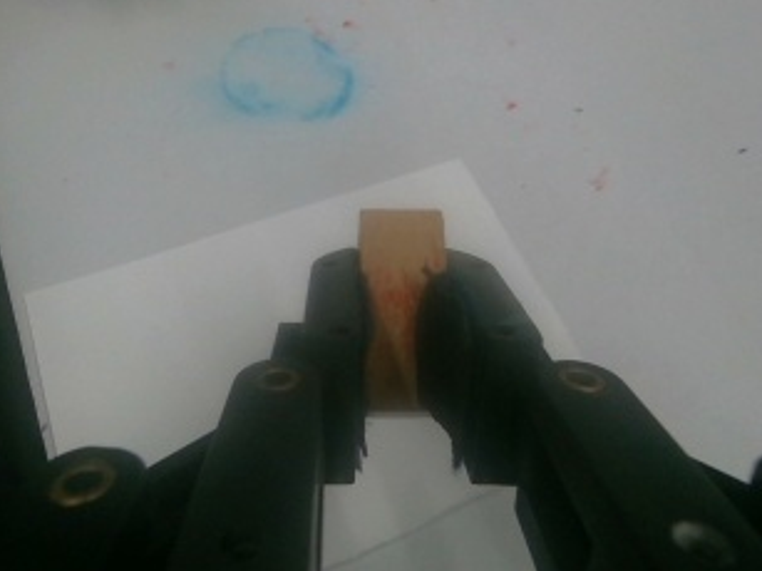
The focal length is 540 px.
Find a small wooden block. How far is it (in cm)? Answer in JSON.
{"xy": [400, 234], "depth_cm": 10.9}
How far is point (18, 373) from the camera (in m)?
0.146
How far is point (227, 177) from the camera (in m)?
0.177
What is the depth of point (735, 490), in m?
0.063
